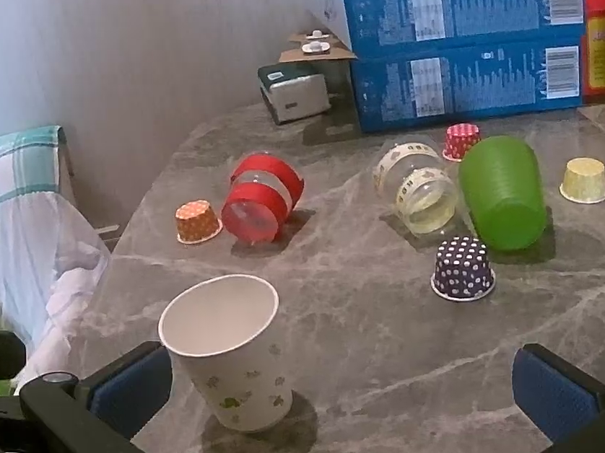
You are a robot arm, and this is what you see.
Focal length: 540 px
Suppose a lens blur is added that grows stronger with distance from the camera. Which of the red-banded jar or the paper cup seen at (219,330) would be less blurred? the paper cup
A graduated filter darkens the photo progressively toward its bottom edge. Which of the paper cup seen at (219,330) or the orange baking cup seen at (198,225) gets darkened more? the paper cup
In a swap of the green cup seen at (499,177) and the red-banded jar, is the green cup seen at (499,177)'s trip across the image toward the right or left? left
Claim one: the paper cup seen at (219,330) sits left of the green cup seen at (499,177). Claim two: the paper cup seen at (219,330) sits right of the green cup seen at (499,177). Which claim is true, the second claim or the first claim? the first claim
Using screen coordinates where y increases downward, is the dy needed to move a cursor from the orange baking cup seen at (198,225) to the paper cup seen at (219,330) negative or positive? positive
